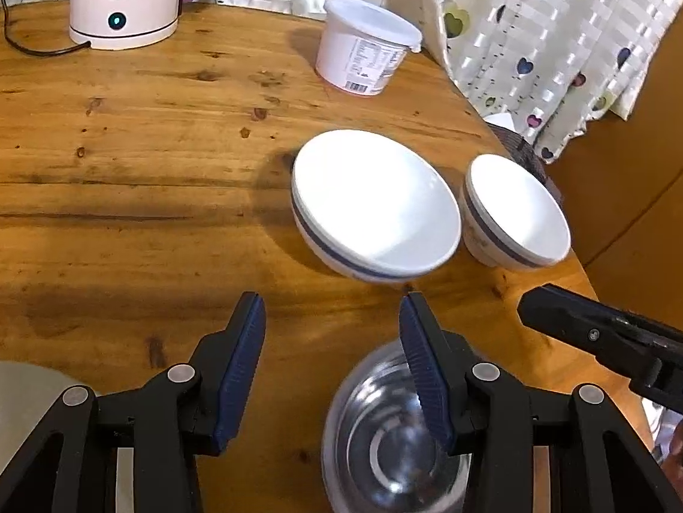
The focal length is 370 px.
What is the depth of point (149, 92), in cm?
30.8
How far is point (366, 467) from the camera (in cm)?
16.6
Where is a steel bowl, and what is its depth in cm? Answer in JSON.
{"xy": [396, 492], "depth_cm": 16.0}
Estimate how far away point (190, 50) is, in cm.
37.8
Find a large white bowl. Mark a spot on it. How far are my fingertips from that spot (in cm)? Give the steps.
Where the fingertips would meet: at (328, 304), depth ~ 13.1 cm
Large white bowl: at (369, 199), depth ~ 26.1 cm
Ahead = object depth - fingertip depth = 26.1 - 13.1 = 13.0 cm
Right of the fingertips ~ 2.9 cm
Down from the fingertips ~ -4.1 cm
Total distance = sqrt(ahead**2 + right**2 + down**2) = sqrt(13.0**2 + 2.9**2 + (-4.1)**2) = 13.9 cm
